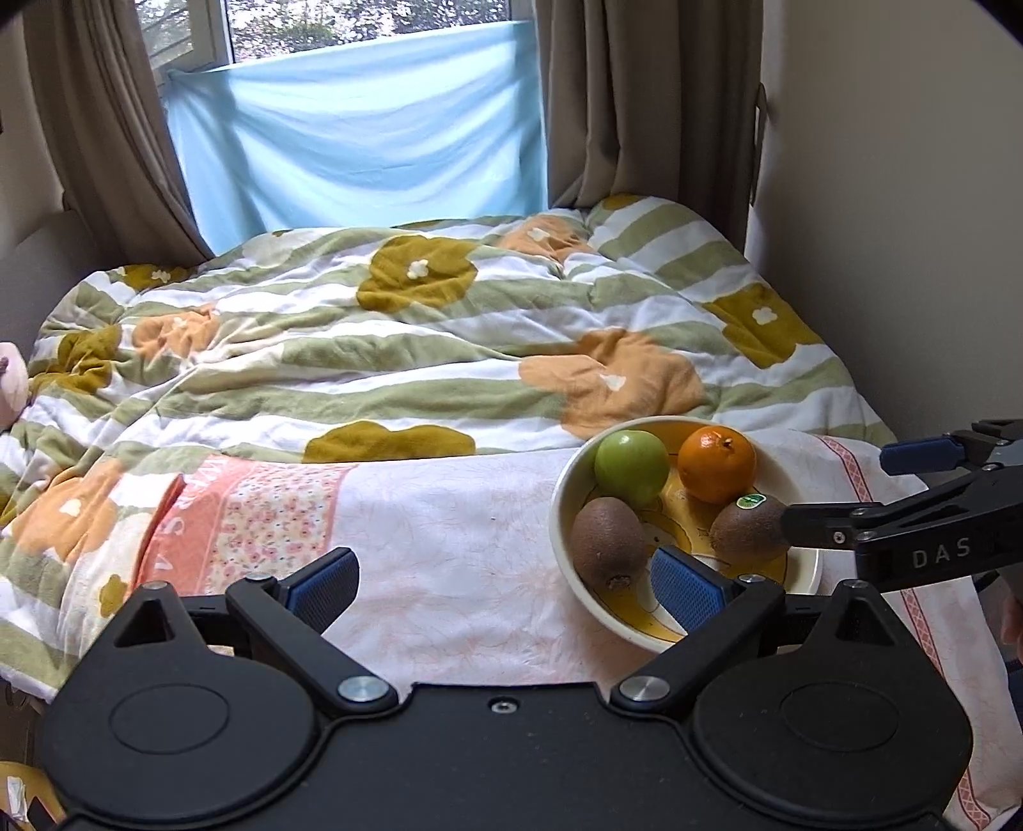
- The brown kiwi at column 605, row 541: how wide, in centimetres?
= 4.8
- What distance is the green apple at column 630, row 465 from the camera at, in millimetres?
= 322
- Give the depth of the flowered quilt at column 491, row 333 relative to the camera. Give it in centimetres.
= 79.9
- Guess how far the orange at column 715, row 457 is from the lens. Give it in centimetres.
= 31.5
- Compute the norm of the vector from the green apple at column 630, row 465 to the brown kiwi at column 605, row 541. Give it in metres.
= 0.062
